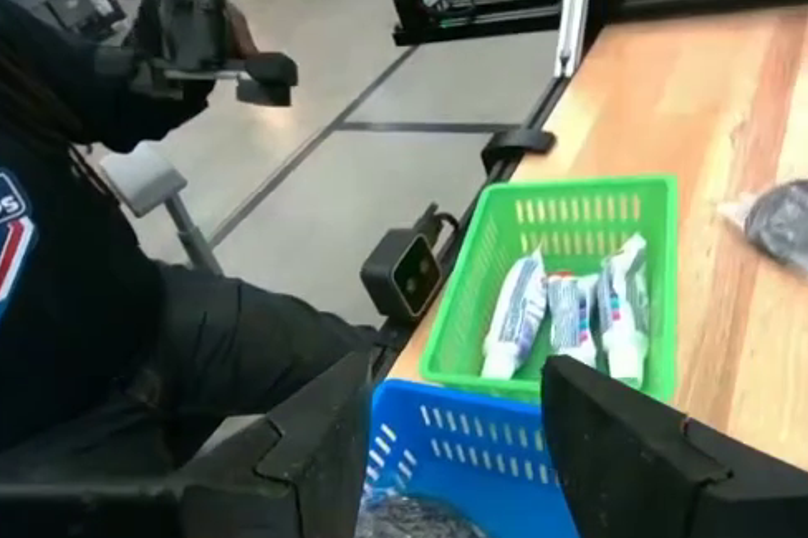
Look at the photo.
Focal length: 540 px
how far left-right is the blue basket at <459, 452> relative to the hand
Answer:
right 1.8 centimeters
how far do the fingers have to go forward to get to the blue basket at <459, 452>
Answer:
around 12.3 centimeters
